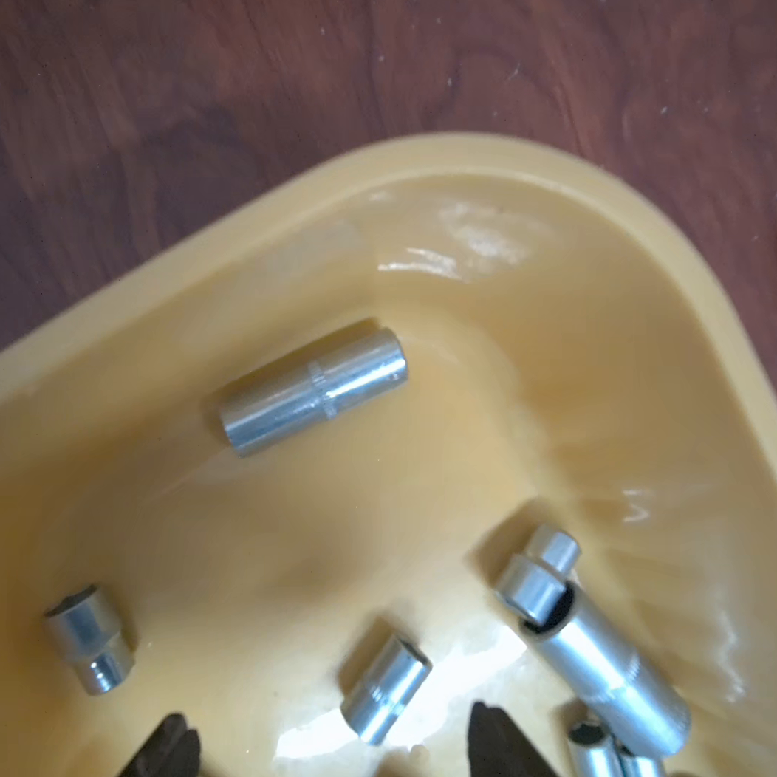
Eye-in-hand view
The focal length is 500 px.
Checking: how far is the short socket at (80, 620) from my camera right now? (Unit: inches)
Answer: About 4.9 in from the camera.
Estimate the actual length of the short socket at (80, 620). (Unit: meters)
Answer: I'd say 0.025 m.
